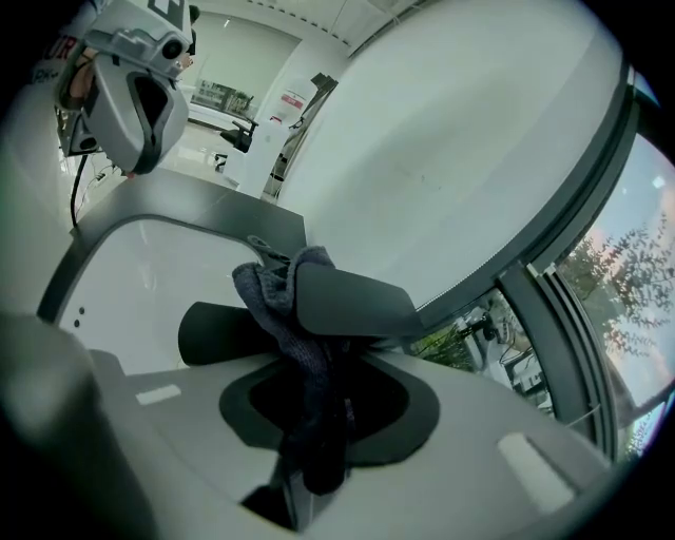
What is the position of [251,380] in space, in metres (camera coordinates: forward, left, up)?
(0.055, 0.035, -0.049)

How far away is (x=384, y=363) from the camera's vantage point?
0.074 m

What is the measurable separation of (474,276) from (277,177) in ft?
7.836

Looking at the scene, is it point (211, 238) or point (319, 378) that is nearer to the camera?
point (319, 378)

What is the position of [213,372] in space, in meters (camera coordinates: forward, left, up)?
(0.053, 0.053, -0.048)

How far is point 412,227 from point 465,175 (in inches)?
3.75

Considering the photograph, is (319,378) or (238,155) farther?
(238,155)

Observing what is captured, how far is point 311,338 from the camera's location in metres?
0.081

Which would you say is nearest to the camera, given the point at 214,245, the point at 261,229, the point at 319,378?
the point at 319,378

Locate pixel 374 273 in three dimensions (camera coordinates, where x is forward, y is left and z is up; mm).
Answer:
(237, -62, -12)

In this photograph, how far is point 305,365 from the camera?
0.075 meters

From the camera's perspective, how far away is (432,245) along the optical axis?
0.632 feet

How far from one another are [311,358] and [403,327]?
0.063 m

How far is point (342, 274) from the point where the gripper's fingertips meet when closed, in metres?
0.049

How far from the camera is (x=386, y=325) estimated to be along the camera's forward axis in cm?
10.5

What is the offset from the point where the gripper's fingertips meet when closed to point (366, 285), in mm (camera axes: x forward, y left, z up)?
(3, -30, 39)

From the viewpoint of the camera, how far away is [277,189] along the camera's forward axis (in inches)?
77.96

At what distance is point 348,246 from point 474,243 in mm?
221

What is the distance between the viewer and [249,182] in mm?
1420

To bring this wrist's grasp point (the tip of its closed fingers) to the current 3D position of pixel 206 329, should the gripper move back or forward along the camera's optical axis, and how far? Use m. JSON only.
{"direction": "back", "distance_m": 0.024}

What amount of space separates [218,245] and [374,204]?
0.307 m

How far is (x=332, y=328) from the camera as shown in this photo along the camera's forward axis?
0.282 ft

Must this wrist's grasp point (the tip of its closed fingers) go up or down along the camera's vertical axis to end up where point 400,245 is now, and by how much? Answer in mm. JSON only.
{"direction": "up", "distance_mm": 82}

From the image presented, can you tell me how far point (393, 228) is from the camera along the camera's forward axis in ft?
0.741

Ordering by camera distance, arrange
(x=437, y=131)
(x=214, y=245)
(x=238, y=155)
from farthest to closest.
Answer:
(x=238, y=155) > (x=214, y=245) > (x=437, y=131)

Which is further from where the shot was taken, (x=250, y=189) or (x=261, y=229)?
(x=250, y=189)

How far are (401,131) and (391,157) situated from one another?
76 mm
